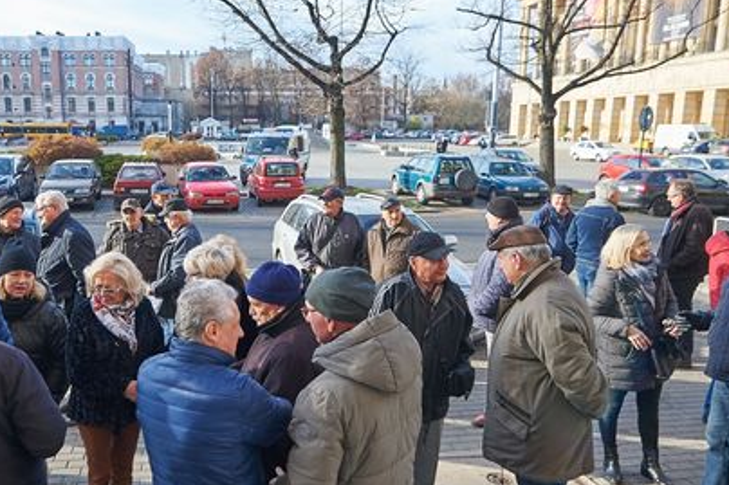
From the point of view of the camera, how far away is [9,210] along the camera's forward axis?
6.05 meters

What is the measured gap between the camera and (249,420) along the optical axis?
237cm

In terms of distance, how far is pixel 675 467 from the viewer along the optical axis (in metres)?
5.90

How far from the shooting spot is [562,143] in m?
71.0

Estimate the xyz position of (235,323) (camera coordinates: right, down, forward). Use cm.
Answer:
(-47, 29, 249)

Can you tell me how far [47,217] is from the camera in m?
6.10

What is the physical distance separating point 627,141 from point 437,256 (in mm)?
66354

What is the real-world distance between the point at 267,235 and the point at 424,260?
13.8 metres

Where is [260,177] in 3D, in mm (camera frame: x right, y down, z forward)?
(-3468, -2099, 23204)

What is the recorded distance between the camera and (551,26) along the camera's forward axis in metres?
21.7

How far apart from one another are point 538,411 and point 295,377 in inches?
55.3

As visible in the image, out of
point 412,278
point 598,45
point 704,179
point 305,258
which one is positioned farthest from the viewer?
point 598,45

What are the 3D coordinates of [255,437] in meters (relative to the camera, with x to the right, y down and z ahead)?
(-0.38, 0.68, 2.39)

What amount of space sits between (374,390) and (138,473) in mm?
3506

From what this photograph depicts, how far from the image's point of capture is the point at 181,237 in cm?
651

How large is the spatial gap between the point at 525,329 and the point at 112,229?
15.9 ft

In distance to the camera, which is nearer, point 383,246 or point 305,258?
point 383,246

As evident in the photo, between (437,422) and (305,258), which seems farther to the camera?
(305,258)

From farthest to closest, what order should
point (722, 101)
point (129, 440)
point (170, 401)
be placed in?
point (722, 101), point (129, 440), point (170, 401)

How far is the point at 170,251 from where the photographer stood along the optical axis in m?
6.49

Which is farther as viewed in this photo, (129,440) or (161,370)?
(129,440)

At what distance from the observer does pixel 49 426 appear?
249 centimetres

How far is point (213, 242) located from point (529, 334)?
201 cm
